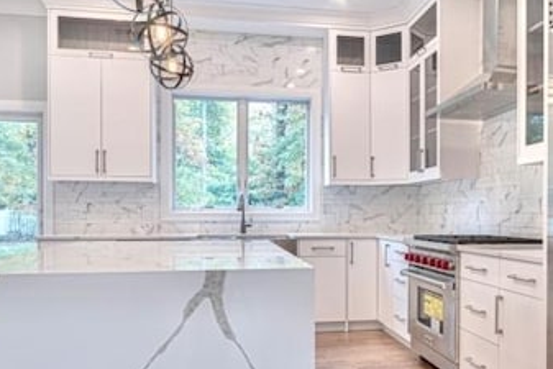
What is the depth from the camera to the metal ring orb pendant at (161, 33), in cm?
299.2
